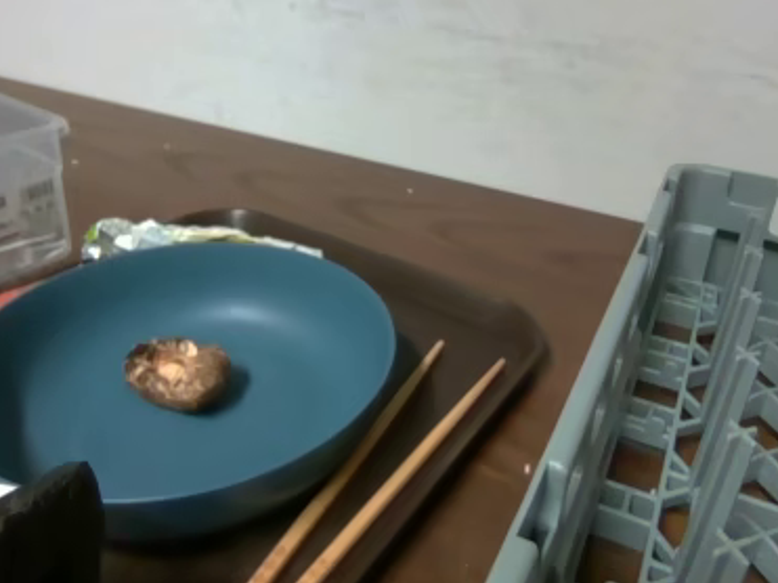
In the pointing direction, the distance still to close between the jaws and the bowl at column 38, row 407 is 20.2 centimetres.
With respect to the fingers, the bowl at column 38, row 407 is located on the left.
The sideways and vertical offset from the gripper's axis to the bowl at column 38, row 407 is 20.9 centimetres to the left and 13.0 centimetres down.
